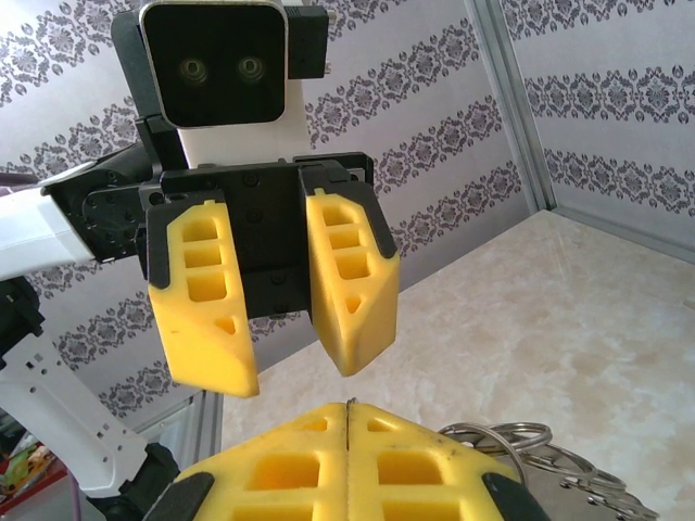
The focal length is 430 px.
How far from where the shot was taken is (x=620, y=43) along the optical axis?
530 millimetres

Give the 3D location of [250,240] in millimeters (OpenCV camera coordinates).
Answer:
(-40, -10, 177)

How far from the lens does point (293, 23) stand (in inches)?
5.44

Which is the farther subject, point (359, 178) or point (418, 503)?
point (359, 178)

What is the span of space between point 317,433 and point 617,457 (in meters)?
0.440

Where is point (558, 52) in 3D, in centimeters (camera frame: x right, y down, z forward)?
(31.5, -31.7, 63.1)

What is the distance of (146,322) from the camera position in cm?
77.0

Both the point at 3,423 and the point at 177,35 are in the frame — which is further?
the point at 3,423

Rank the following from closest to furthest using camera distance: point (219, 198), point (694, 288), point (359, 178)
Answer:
1. point (219, 198)
2. point (359, 178)
3. point (694, 288)

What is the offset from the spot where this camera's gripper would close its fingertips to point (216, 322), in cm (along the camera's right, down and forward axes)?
(-3.6, -2.0, 2.3)

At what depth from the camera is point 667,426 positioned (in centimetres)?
40.1

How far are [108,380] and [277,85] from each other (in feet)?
2.677

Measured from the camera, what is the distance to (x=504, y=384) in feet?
1.729

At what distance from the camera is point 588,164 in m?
0.698

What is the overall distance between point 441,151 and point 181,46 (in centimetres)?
70.8

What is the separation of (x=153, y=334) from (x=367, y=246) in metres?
0.749

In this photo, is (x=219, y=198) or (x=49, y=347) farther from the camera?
(x=49, y=347)

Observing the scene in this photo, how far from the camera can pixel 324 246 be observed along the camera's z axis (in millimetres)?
138

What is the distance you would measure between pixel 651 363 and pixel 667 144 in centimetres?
28.5

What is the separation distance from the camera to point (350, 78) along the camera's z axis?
0.705 meters

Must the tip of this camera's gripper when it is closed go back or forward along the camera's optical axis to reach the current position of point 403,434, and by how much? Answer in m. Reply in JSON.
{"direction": "back", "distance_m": 0.018}

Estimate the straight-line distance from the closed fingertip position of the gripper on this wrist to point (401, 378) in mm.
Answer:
547

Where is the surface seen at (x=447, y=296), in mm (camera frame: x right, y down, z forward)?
(171, 54, 730)

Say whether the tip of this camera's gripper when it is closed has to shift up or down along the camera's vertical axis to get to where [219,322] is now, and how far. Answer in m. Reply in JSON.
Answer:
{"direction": "up", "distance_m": 0.020}

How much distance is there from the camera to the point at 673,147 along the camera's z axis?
534 millimetres

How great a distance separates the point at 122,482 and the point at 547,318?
1.842ft

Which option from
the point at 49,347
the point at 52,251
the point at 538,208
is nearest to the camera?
the point at 52,251
